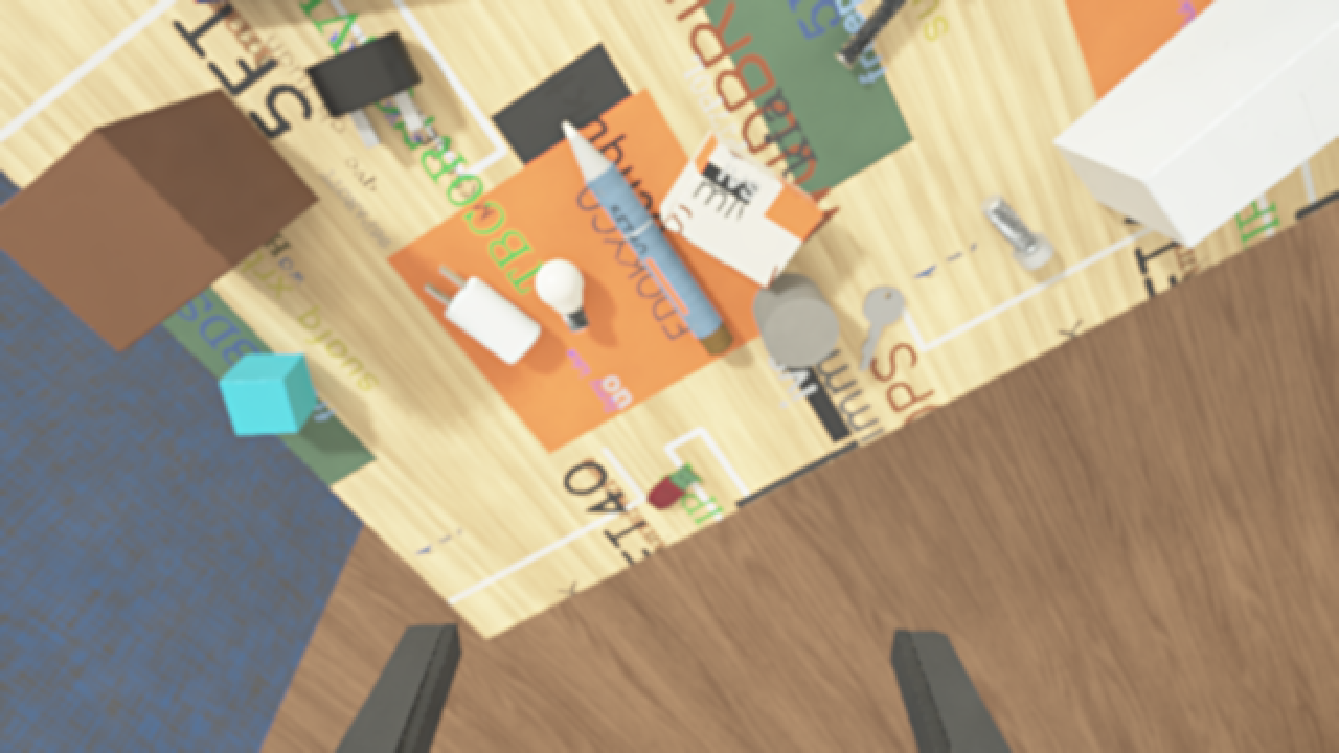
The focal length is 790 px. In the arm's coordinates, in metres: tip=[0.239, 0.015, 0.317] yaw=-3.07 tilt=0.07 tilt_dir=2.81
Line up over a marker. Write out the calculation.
Marker: pixel (651, 245)
Going straight down, the gripper lands at: (641, 188)
Gap right in the picture ~ 0.004 m
Gap up in the picture ~ -0.023 m
Picture right, in the arm's axes = (cos(yaw), sin(yaw)) = (cos(-3.07), sin(-3.07)) = (-0.997, -0.072)
Picture up, in the arm's axes = (-sin(yaw), cos(yaw)) = (0.072, -0.997)
Move = gap right * picture right + gap up * picture up = 0.004 * (-0.997, -0.072) + (-0.023) * (0.072, -0.997) = (-0.006, 0.023) m
Target = tip + move = (0.239, 0.015) + (-0.006, 0.023) = (0.233, 0.038) m
Distance to move = sqrt((-0.006)**2 + 0.023**2) = 0.024 m
Lined up before moving (within 0.02 m)? 0.024 >= 0.02, so no
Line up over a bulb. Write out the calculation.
Bulb: pixel (563, 293)
Going straight down, the gripper lands at: (641, 188)
Gap right in the picture ~ -0.039 m
Gap up in the picture ~ -0.045 m
Picture right, in the arm's axes = (cos(yaw), sin(yaw)) = (cos(-3.07), sin(-3.07)) = (-0.997, -0.072)
Picture up, in the arm's axes = (-sin(yaw), cos(yaw)) = (0.072, -0.997)
Move = gap right * picture right + gap up * picture up = -0.039 * (-0.997, -0.072) + (-0.045) * (0.072, -0.997) = (0.036, 0.048) m
Target = tip + move = (0.239, 0.015) + (0.036, 0.048) = (0.275, 0.063) m
Distance to move = sqrt(0.036**2 + 0.048**2) = 0.060 m
Lined up before moving (within 0.02 m)? 0.060 >= 0.02, so no
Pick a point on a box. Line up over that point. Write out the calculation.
Box: pixel (739, 210)
Going straight down, the gripper lands at: (641, 188)
Gap right in the picture ~ 0.045 m
Gap up in the picture ~ -0.002 m
Picture right, in the arm's axes = (cos(yaw), sin(yaw)) = (cos(-3.07), sin(-3.07)) = (-0.997, -0.072)
Picture up, in the arm's axes = (-sin(yaw), cos(yaw)) = (0.072, -0.997)
Move = gap right * picture right + gap up * picture up = 0.045 * (-0.997, -0.072) + (-0.002) * (0.072, -0.997) = (-0.045, -0.001) m
Target = tip + move = (0.239, 0.015) + (-0.045, -0.001) = (0.194, 0.014) m
Distance to move = sqrt((-0.045)**2 + (-0.001)**2) = 0.045 m
Lined up before moving (within 0.02 m)? 0.045 >= 0.02, so no
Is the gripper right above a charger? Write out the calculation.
Charger: pixel (488, 316)
Going straight down, the gripper lands at: (641, 188)
Gap right in the picture ~ -0.078 m
Gap up in the picture ~ -0.060 m
Picture right, in the arm's axes = (cos(yaw), sin(yaw)) = (cos(-3.07), sin(-3.07)) = (-0.997, -0.072)
Picture up, in the arm's axes = (-sin(yaw), cos(yaw)) = (0.072, -0.997)
Move = gap right * picture right + gap up * picture up = -0.078 * (-0.997, -0.072) + (-0.060) * (0.072, -0.997) = (0.073, 0.065) m
Target = tip + move = (0.239, 0.015) + (0.073, 0.065) = (0.312, 0.080) m
Distance to move = sqrt(0.073**2 + 0.065**2) = 0.098 m
Lined up (within 0.02 m)? 0.098 >= 0.02, so no
